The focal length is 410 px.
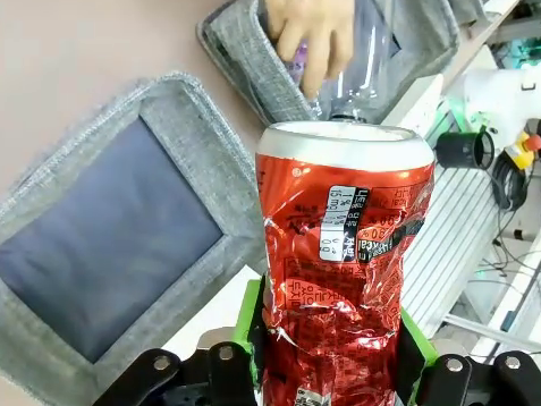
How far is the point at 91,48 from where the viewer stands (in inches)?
14.52

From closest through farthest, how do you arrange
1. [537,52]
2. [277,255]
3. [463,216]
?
[277,255], [463,216], [537,52]

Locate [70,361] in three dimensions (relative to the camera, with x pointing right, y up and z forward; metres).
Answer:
(-0.212, -0.164, 0.376)

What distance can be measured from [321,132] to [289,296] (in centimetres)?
4.7

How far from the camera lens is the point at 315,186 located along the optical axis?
0.102 meters

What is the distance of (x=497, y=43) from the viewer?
173.7 cm

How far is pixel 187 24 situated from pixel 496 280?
897mm

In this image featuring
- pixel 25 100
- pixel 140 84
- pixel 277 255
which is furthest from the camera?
pixel 140 84

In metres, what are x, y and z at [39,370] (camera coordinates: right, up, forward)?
(-0.221, -0.156, 0.324)

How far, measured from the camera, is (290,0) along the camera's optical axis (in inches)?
12.17

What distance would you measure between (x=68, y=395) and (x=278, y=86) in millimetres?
361

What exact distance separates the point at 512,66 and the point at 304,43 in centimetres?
195.5

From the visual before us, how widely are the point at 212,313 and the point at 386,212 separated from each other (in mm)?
324

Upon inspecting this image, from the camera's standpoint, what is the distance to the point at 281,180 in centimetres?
10.5

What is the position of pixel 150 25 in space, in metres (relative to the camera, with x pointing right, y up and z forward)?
(-0.128, 0.186, 0.394)

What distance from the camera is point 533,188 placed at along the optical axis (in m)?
1.002

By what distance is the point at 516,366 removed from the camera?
9.5 cm

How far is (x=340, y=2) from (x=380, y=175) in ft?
0.880

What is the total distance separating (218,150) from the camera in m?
0.393

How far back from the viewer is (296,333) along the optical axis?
0.117 m

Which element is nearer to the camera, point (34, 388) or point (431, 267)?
point (34, 388)

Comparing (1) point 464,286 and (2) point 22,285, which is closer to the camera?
(2) point 22,285

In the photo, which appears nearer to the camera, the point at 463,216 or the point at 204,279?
the point at 204,279
